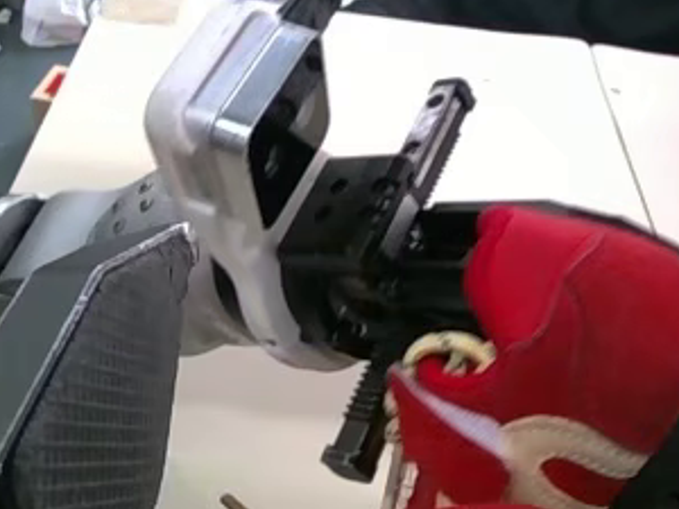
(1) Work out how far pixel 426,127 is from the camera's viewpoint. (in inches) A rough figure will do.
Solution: Pixel 426,127 sits about 10 inches away.
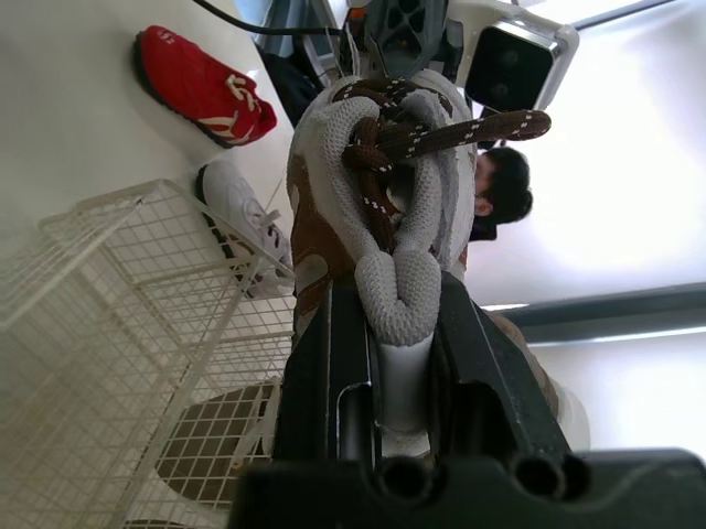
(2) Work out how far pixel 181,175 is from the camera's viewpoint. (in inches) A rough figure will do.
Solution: Pixel 181,175 sits about 17 inches away.
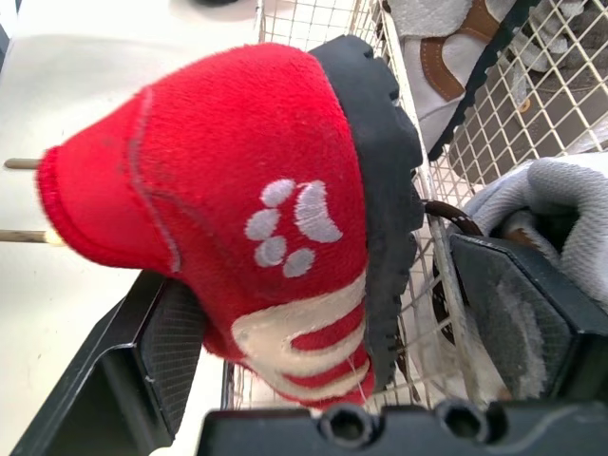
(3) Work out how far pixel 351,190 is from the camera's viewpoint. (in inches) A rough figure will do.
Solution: Pixel 351,190 sits about 3 inches away.
